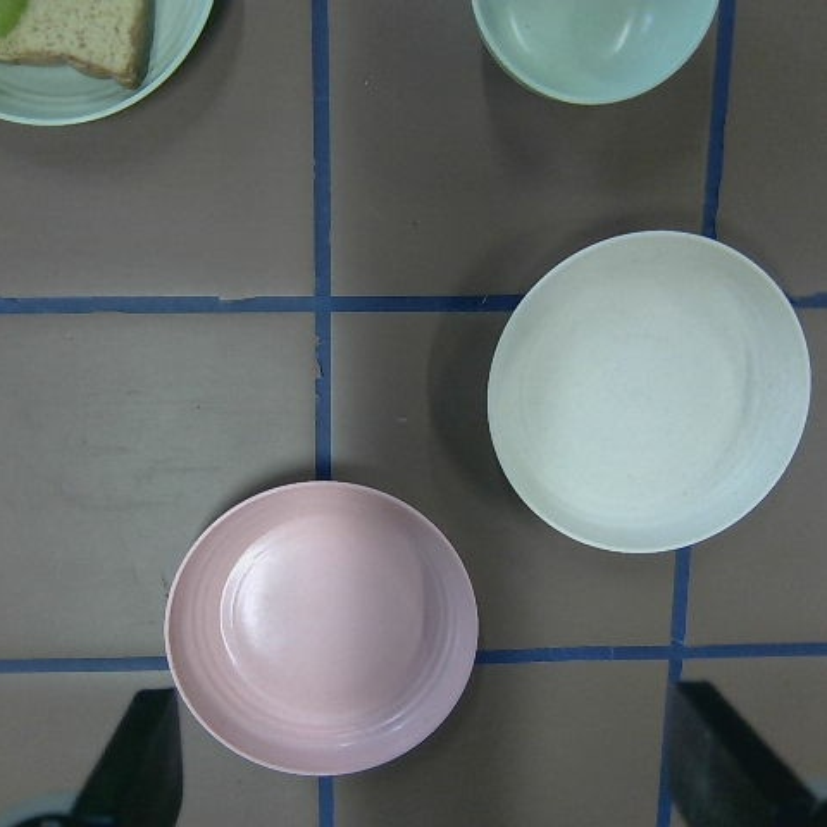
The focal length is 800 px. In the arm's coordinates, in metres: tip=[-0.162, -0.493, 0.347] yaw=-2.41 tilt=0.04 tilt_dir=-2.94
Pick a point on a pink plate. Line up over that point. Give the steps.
Pink plate: pixel (323, 619)
Going straight down, the gripper lands at: (358, 430)
Gap right in the picture ~ -0.026 m
Gap up in the picture ~ -0.128 m
Picture right, in the arm's axes = (cos(yaw), sin(yaw)) = (cos(-2.41), sin(-2.41)) = (-0.744, -0.668)
Picture up, in the arm's axes = (-sin(yaw), cos(yaw)) = (0.668, -0.744)
Move = gap right * picture right + gap up * picture up = -0.026 * (-0.744, -0.668) + (-0.128) * (0.668, -0.744) = (-0.066, 0.113) m
Goal = tip + move = (-0.162, -0.493) + (-0.066, 0.113) = (-0.228, -0.380) m
Length of the move = sqrt((-0.066)**2 + 0.113**2) = 0.131 m
Lined up already (within 0.02 m)? 0.131 >= 0.02, so no
